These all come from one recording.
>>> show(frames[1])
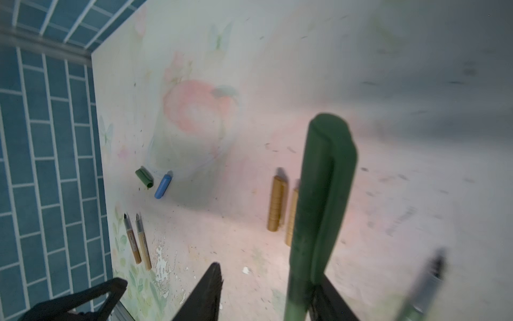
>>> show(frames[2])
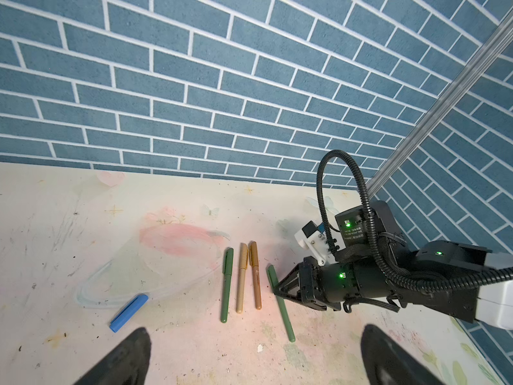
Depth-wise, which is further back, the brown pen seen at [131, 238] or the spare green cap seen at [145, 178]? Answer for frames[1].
Probably the brown pen.
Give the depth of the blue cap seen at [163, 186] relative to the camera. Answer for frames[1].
The depth is 335 millimeters.
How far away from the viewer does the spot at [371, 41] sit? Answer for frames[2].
493 millimeters or so.
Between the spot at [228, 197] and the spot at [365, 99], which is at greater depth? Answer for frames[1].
Looks like the spot at [228, 197].
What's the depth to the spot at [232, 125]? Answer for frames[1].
Depth: 237 millimeters.
